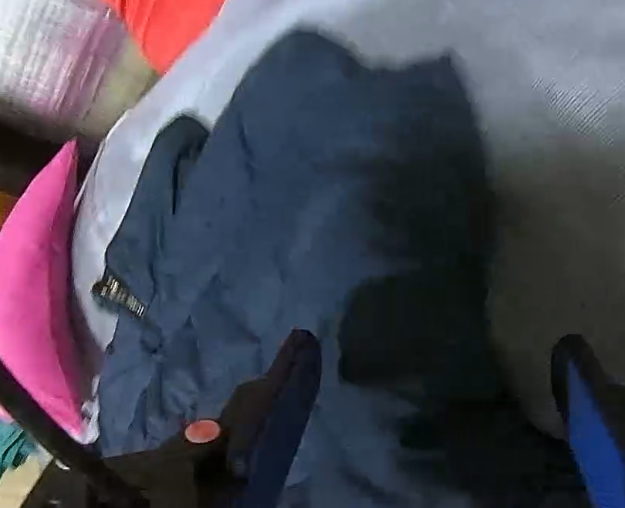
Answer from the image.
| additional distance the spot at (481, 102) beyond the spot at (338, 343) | 1.4 inches |
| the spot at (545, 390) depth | 4.6 inches |
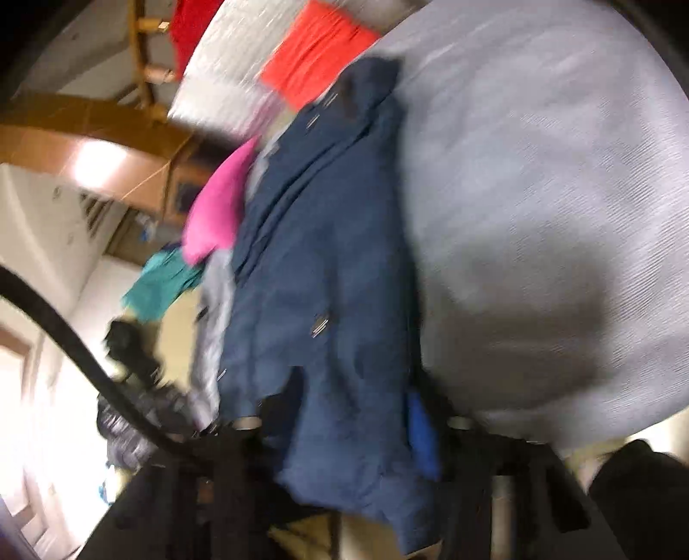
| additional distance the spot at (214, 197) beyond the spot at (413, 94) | 18.9 inches |
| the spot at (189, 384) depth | 27.7 inches |
